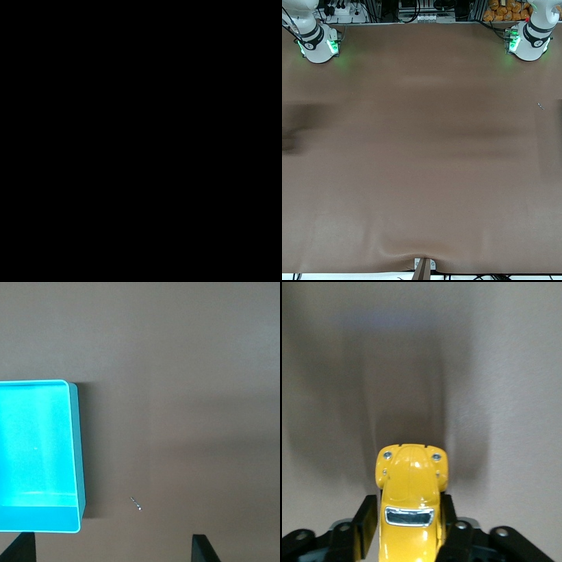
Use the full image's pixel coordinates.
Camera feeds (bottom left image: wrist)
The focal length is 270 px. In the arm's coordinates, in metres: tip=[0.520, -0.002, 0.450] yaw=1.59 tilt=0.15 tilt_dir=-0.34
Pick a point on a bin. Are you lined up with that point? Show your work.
Bin: pixel (77, 447)
Spot straight below the gripper: (135, 435)
Offset right in the image ≈ -0.117 m
Offset up in the image ≈ -0.017 m
Image right, in the arm's axes = (cos(yaw), sin(yaw)) = (cos(1.59), sin(1.59)) = (-0.019, 1.000)
Image up, in the arm's axes = (-sin(yaw), cos(yaw)) = (-1.000, -0.019)
Move = offset right × image right + offset up × image up = -0.117 × (-0.019, 1.000) + (-0.017) × (-1.000, -0.019) = (0.019, -0.117) m
Goal = tip + move = (0.520, -0.002) + (0.019, -0.117) = (0.539, -0.119) m
Length of the move = √(0.019² + (-0.117)²) = 0.119 m
Lined up (within 0.02 m)? 0.119 ≥ 0.02, so no
